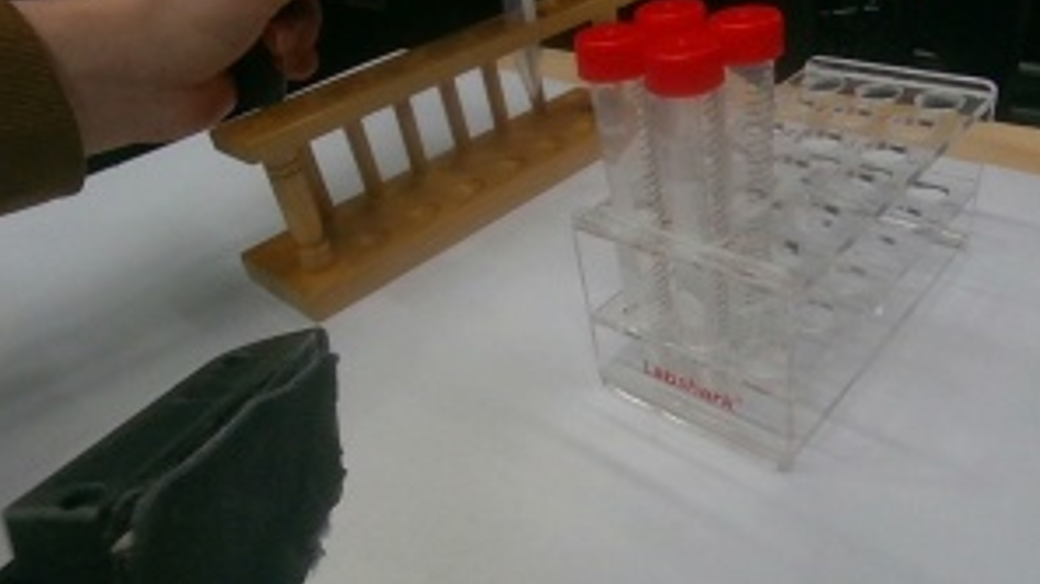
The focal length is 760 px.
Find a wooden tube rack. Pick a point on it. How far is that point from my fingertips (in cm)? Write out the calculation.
Where the fingertips would meet: at (682, 361), depth ~ 11.2 cm
Wooden tube rack: at (358, 239), depth ~ 36.7 cm
Forward = object depth - fingertip depth = 36.7 - 11.2 = 25.5 cm
Right of the fingertips ~ -13.6 cm
Down from the fingertips ~ -4.4 cm
Total distance = sqrt(forward**2 + right**2 + down**2) = sqrt(25.5**2 + (-13.6)**2 + (-4.4)**2) = 29.2 cm
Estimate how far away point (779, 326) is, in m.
0.211
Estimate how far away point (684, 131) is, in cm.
21.2
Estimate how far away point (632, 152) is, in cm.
22.8
